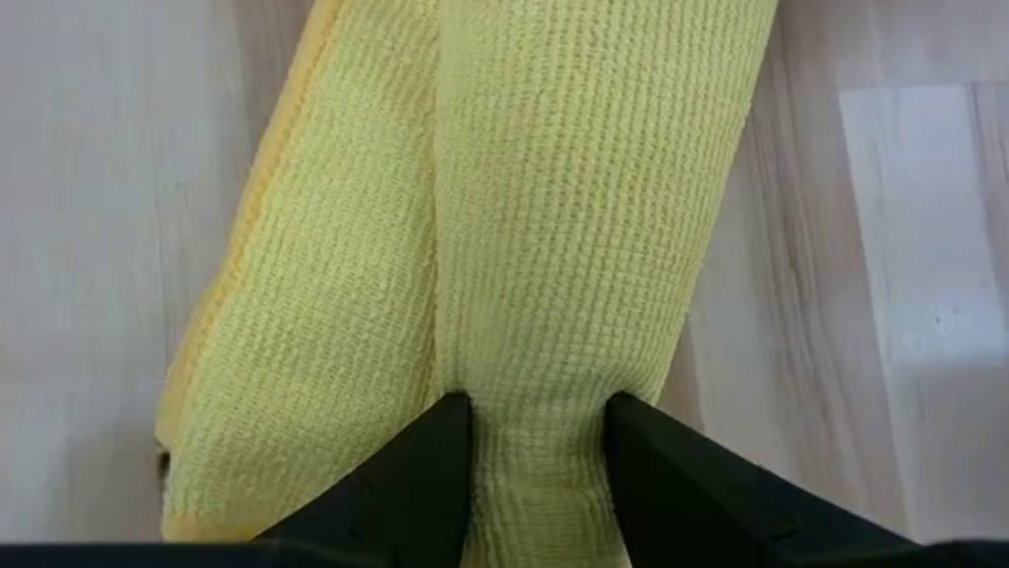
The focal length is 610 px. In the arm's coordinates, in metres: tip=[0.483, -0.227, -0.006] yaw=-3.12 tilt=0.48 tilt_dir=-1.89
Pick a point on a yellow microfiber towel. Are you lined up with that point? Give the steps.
Yellow microfiber towel: at (489, 180)
Spot straight below the gripper: (531, 422)
Error right in the picture: about -0.010 m
Error up in the picture: about 0.039 m
Picture right, in the arm's axes = (cos(yaw), sin(yaw)) = (cos(-3.12), sin(-3.12)) = (-1.000, -0.022)
Picture up, in the arm's axes = (-sin(yaw), cos(yaw)) = (0.022, -1.000)
Move = error right * picture right + error up * picture up = -0.010 * (-1.000, -0.022) + 0.039 * (0.022, -1.000) = (0.011, -0.039) m
Goal = tip + move = (0.483, -0.227) + (0.011, -0.039) = (0.494, -0.266) m
Distance to move = sqrt(0.011^2 + (-0.039)^2) = 0.041 m
Lined up (within 0.02 m)? 0.041 >= 0.02, so no
